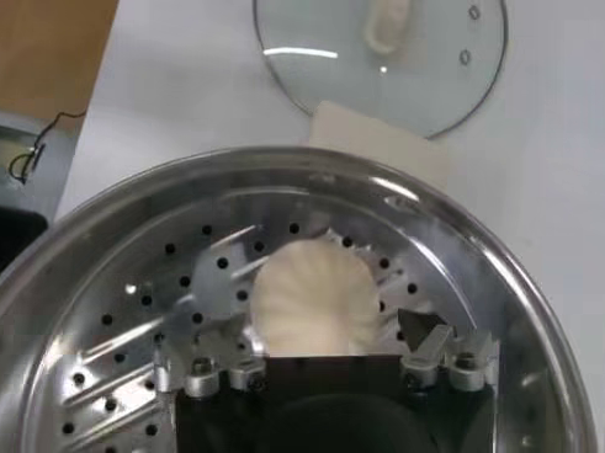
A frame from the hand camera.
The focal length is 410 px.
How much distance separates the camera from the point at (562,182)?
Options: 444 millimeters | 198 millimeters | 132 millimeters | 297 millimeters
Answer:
444 millimeters
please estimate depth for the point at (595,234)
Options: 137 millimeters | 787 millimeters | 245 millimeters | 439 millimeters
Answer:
439 millimeters
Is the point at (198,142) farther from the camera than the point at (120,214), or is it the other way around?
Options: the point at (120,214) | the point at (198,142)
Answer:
the point at (198,142)
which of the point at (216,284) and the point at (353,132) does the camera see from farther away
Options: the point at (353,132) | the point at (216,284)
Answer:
the point at (353,132)
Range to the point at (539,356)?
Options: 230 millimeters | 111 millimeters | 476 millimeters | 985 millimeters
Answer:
230 millimeters
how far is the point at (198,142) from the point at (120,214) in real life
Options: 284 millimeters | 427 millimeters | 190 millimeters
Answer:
190 millimeters
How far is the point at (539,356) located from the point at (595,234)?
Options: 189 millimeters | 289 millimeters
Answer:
289 millimeters
